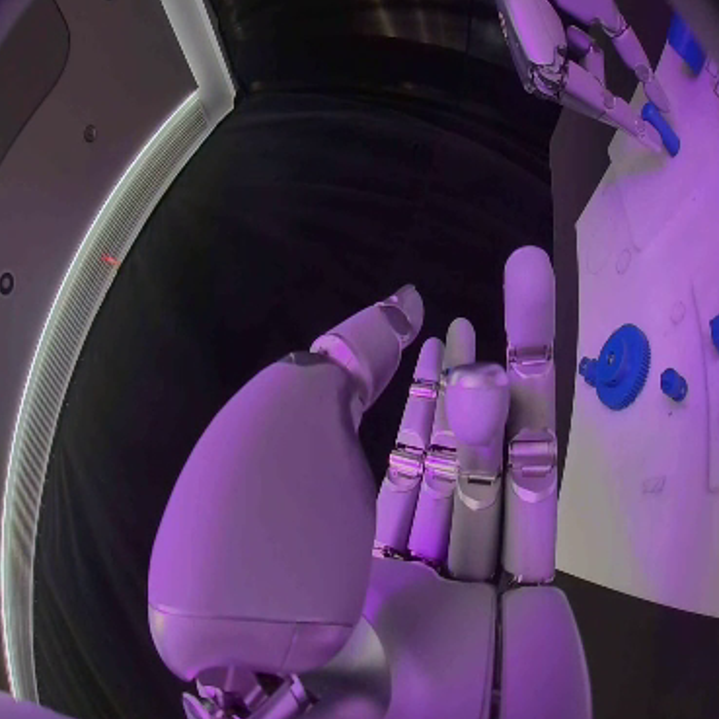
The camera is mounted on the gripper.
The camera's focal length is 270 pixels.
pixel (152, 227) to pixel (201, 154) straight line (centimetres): 39.4
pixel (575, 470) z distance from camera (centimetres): 19.7
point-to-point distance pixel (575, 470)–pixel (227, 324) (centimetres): 78.1
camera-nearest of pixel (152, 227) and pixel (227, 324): pixel (227, 324)
